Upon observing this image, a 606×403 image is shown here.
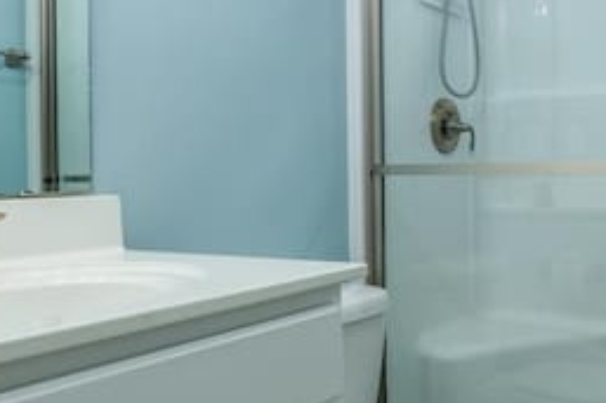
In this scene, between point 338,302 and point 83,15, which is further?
point 83,15

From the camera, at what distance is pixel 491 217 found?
1.92m

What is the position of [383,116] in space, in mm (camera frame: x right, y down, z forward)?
(222, -232, 1955)

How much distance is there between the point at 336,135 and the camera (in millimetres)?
1917

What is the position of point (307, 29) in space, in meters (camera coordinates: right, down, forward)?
(0.02, -0.43, 1.81)

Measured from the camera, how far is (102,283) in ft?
3.58

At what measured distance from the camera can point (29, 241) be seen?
1231 mm

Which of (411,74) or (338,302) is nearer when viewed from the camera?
(338,302)

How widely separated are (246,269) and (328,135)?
885 mm

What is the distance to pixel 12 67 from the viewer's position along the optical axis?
1.26m

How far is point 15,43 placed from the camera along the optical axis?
1.26 meters

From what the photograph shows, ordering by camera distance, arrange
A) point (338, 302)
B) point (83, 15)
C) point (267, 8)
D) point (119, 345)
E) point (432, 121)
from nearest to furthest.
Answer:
1. point (119, 345)
2. point (338, 302)
3. point (83, 15)
4. point (267, 8)
5. point (432, 121)

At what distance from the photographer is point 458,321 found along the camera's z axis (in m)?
2.01

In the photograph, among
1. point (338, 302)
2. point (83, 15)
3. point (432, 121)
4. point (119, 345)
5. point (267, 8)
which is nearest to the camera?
point (119, 345)

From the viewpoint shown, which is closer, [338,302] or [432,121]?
[338,302]

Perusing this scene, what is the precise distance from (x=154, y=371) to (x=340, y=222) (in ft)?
3.99

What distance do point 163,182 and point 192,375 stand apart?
2.34 ft

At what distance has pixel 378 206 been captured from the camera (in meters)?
1.95

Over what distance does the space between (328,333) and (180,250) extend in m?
0.55

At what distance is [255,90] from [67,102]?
469 mm

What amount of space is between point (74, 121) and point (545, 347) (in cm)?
131

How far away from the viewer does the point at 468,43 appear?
2064mm

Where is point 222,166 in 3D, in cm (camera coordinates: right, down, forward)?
(-16, -8, 158)
